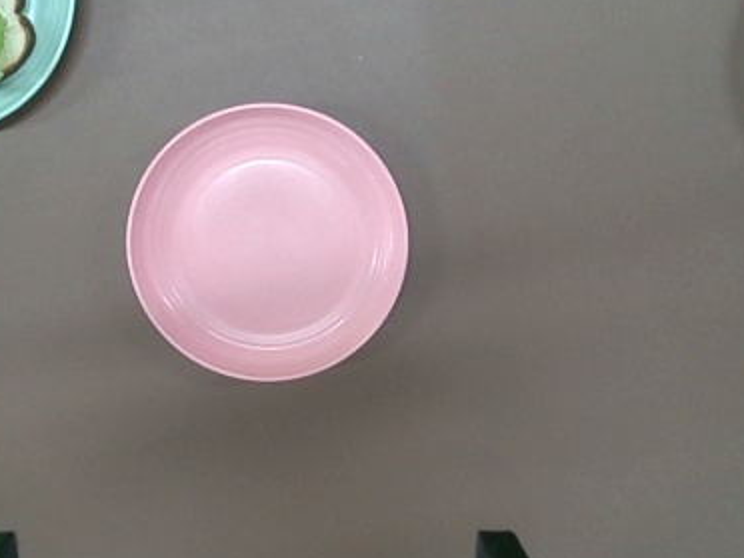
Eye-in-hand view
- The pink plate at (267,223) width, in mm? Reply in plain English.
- About 195 mm across.
